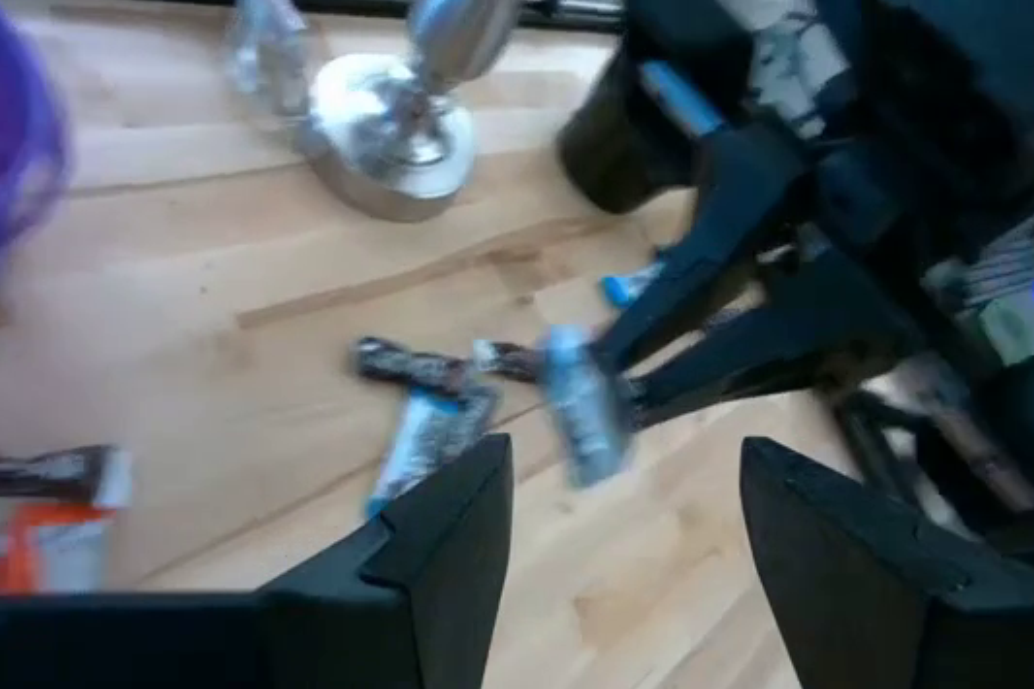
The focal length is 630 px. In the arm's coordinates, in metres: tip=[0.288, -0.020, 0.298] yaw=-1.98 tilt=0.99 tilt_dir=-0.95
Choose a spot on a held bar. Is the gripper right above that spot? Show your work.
Held bar: at (586, 418)
Going straight down, the gripper lands at: (229, 590)
Gap right in the picture ≈ -0.002 m
Gap up in the picture ≈ 0.010 m
Picture right, in the arm's axes = (cos(yaw), sin(yaw)) = (cos(-1.98), sin(-1.98)) = (-0.398, -0.917)
Picture up, in the arm's axes = (-sin(yaw), cos(yaw)) = (0.917, -0.398)
Move = gap right × picture right + gap up × picture up = -0.002 × (-0.398, -0.917) + 0.010 × (0.917, -0.398) = (0.010, -0.002) m
New position = tip + move = (0.288, -0.020) + (0.010, -0.002) = (0.298, -0.022) m
Distance to move = √(0.010² + (-0.002)²) = 0.010 m
Lined up (within 0.02 m)? 0.010 < 0.02, so yes
